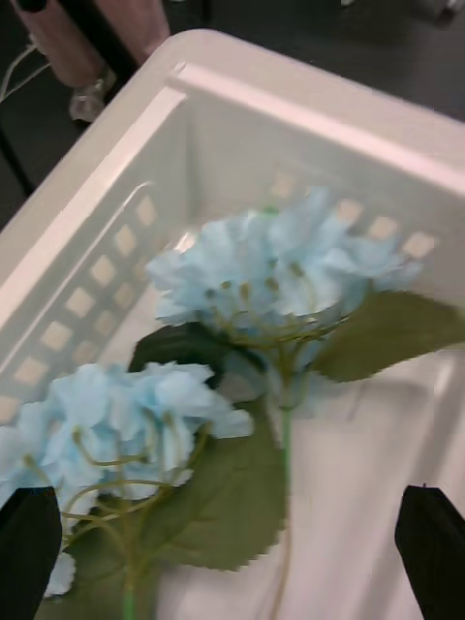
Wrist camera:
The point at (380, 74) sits 126.0 cm from the camera.
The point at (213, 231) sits 20.9 cm from the camera.
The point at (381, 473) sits 26.1 cm from the camera.
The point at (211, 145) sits 25.3 cm from the camera.
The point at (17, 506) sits 8.4 cm from the camera.
